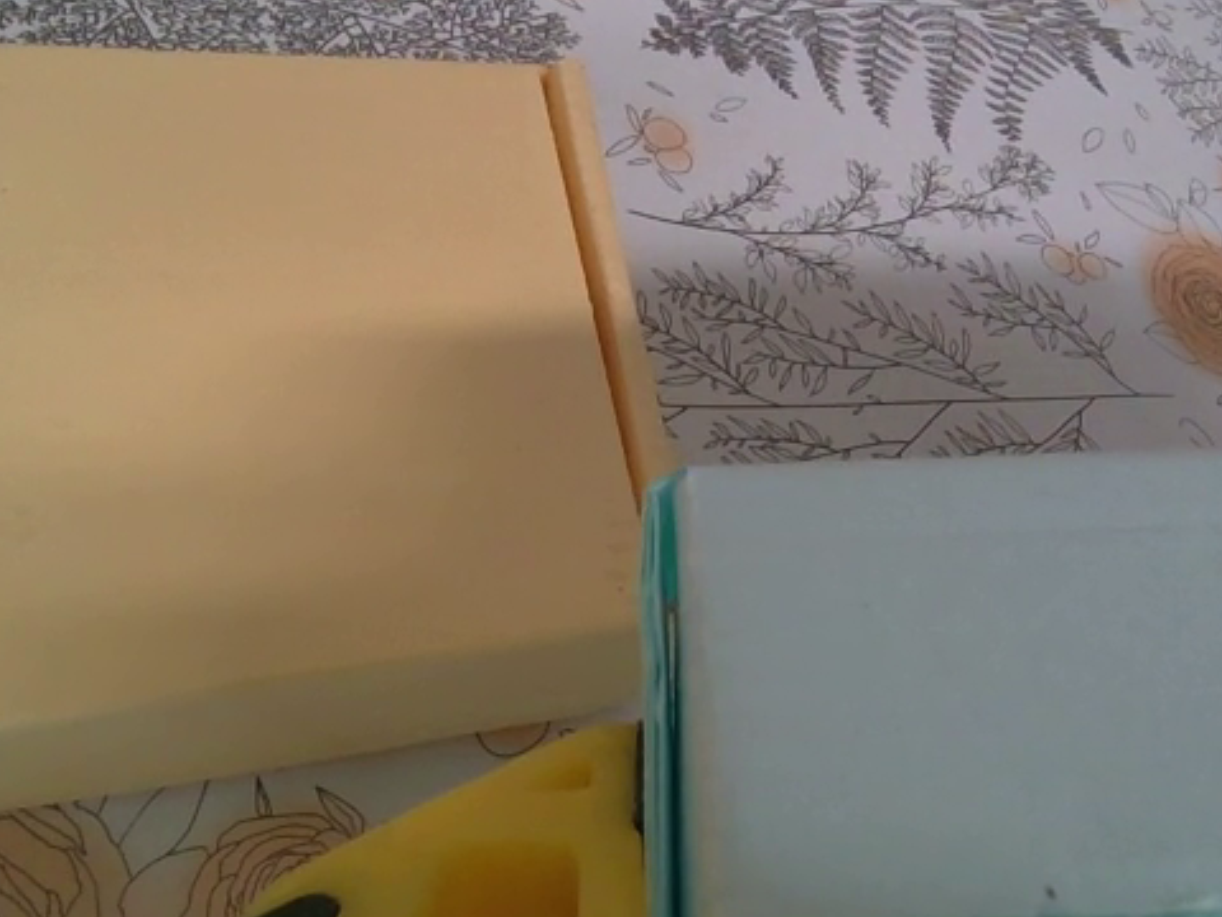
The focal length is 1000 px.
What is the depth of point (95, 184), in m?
0.140
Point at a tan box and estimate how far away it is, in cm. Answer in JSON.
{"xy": [199, 441], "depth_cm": 12.8}
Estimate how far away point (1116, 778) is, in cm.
6.2
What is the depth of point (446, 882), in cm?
7.0
